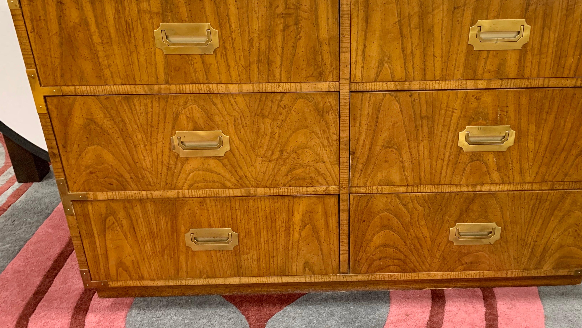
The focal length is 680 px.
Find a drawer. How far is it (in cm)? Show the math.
Location: (137, 17)
Edge pixels: (30, 36), (335, 36)
Apparent span = 335 - 30 = 305 px
Real span ≈ 54.6 cm
Distance from the camera = focal length × real span / apparent span = 680 × 54.6 / 305 = 121.7 cm
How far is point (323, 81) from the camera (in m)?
1.260
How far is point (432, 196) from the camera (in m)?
1.379
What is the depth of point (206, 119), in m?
1.285
